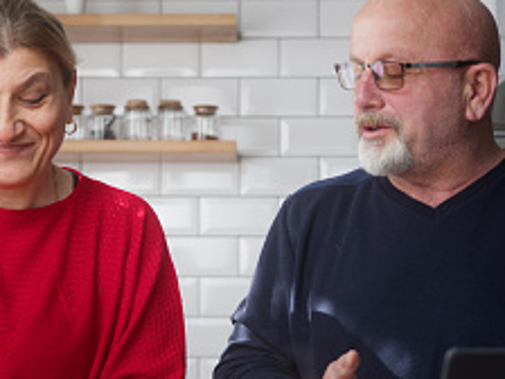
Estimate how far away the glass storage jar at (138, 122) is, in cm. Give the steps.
Opposite edges: (136, 98), (136, 140)
True size ≈ 12.5 cm
Size in pixels = 140 - 98 = 42 px
Focal length ≈ 1360 px
Distance = focal length · true size / size in pixels = 1360 · 12.5 / 42 = 404.8 cm
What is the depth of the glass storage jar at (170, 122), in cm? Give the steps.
Opposite edges: (172, 99), (172, 140)
True size ≈ 12.5 cm
Size in pixels = 140 - 99 = 41 px
Distance = focal length · true size / size in pixels = 1360 · 12.5 / 41 = 414.6 cm
